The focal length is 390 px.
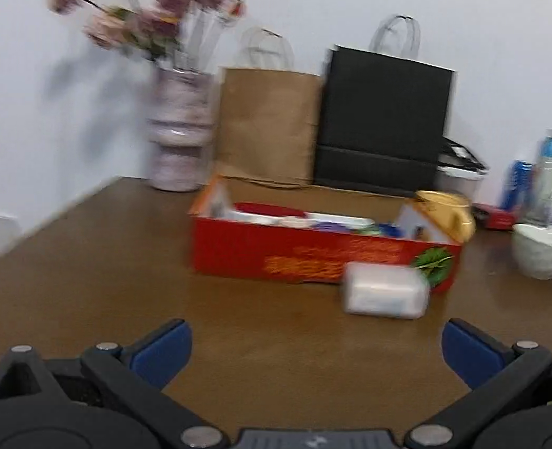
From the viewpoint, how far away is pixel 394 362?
1.067ft

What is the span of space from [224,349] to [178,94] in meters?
0.528

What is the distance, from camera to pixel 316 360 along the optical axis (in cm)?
32.3

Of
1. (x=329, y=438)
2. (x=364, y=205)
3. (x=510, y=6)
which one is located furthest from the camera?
(x=510, y=6)

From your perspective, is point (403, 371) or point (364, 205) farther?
point (364, 205)

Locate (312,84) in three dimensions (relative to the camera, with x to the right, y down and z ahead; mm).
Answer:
(68, -279, 749)

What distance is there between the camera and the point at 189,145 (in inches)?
29.10

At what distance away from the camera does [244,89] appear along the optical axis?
76.7 cm

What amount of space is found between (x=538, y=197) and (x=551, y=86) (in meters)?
0.297

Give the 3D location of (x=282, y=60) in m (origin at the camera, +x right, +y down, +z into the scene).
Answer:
(0.007, -0.348, 0.786)

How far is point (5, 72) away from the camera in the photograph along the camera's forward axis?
787 mm

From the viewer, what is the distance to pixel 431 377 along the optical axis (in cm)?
30.6

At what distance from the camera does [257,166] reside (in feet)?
2.571

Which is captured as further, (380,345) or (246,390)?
(380,345)

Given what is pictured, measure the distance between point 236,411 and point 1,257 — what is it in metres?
0.366

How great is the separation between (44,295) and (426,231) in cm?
51.1

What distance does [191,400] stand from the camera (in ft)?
0.858

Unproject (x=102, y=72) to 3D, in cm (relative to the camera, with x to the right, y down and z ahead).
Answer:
(-40.7, -34.5, 79.6)

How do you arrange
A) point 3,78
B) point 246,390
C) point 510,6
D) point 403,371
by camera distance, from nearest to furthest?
point 246,390 → point 403,371 → point 510,6 → point 3,78

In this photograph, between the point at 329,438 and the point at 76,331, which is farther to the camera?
the point at 76,331

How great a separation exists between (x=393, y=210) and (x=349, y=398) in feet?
1.436

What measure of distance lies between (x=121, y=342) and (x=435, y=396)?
0.268 m

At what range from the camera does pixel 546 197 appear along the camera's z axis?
796 mm
